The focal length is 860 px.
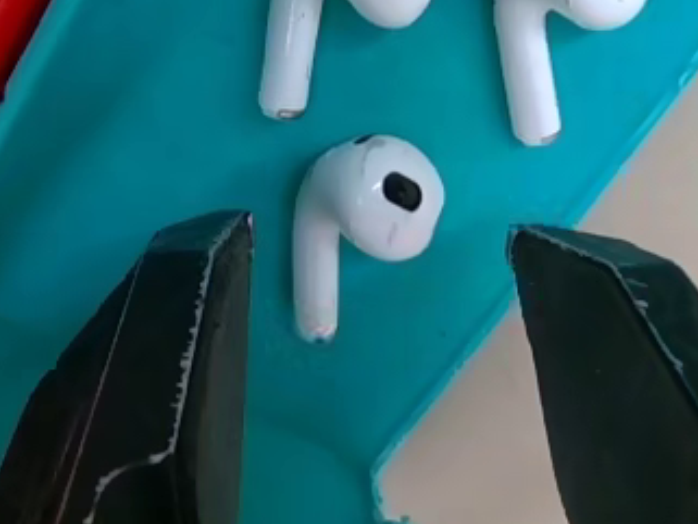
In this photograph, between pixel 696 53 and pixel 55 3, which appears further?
pixel 696 53

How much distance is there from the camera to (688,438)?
0.225ft

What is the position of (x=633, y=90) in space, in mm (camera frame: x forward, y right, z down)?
(125, 41, -25)

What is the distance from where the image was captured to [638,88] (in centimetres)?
12.5

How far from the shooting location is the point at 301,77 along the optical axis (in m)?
0.109

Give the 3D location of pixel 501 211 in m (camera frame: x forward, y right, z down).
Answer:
(0.129, 0.023, -0.008)

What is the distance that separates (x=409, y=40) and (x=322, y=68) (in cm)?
1.3

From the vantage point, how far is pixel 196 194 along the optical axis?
11.8 centimetres

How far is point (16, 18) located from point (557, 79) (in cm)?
7.3

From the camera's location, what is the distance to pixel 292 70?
0.108 metres

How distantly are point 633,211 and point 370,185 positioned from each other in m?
0.045

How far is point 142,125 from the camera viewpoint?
4.37 inches

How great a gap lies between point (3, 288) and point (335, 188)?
0.151 ft

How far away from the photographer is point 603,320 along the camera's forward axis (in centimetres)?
8.2

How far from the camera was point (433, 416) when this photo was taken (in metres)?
0.138

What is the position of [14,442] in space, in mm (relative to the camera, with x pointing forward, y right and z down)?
(65, -25, 14)

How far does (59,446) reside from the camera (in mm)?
65

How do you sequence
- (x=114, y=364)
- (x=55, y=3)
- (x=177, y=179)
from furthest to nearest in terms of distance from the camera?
(x=177, y=179), (x=55, y=3), (x=114, y=364)

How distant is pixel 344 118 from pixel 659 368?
60mm

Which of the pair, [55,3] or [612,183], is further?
[612,183]

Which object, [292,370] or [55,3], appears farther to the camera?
[292,370]

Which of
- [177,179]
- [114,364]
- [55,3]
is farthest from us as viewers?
[177,179]

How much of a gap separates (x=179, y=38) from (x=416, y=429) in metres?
0.071
